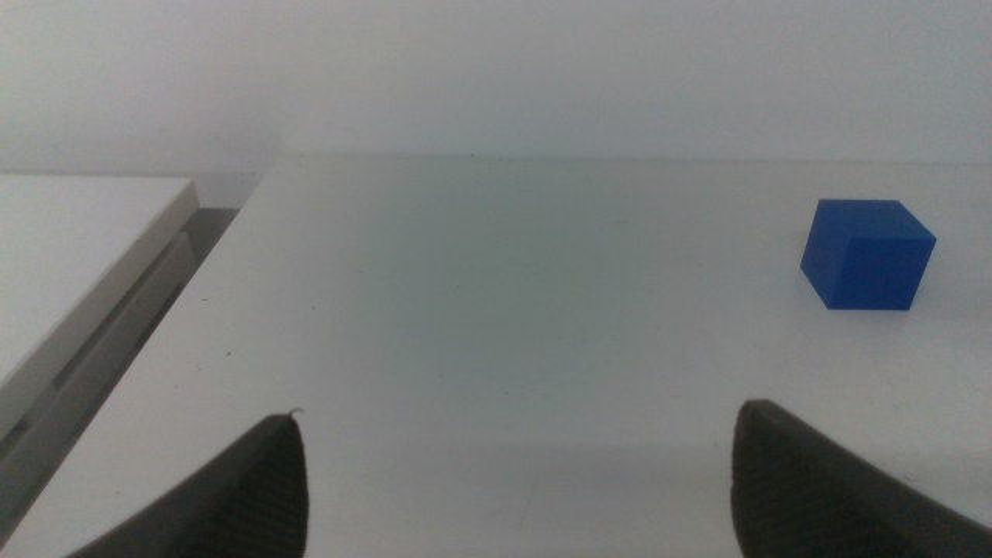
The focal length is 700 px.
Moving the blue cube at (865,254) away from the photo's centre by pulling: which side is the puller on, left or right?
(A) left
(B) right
B
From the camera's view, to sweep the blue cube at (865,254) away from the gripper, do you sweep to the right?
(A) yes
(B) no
A
